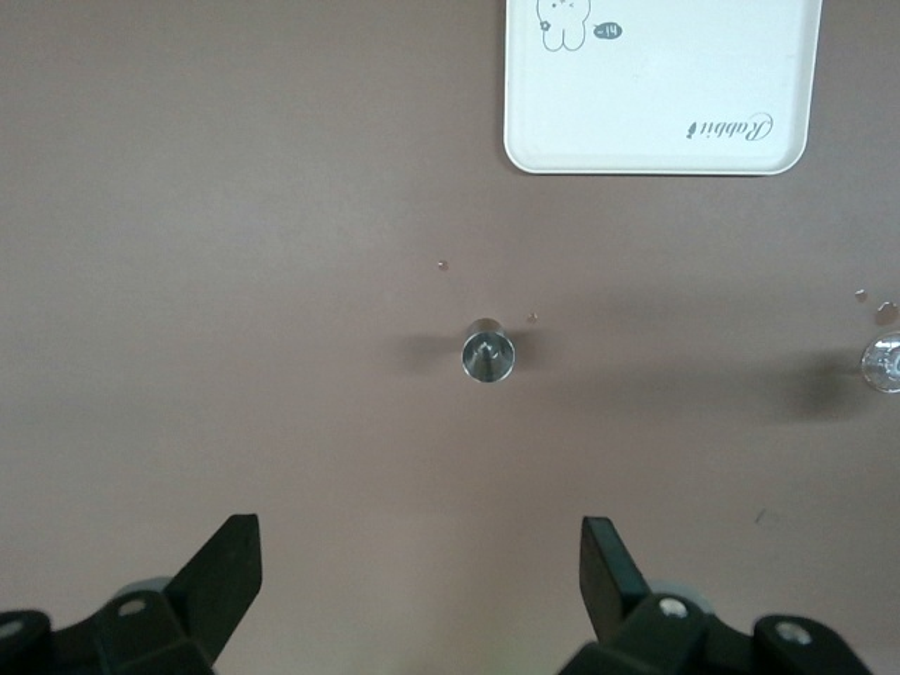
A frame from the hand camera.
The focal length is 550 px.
Query: Quick check: fingertips to the jigger, along the approach axis, how far? (Unit: mm)
Result: 341
Query: Is the jigger right of the gripper or left of it?
Result: right
Query: Should the gripper go up or down in the onboard camera view so it's aimed squarely at the jigger?
Result: up
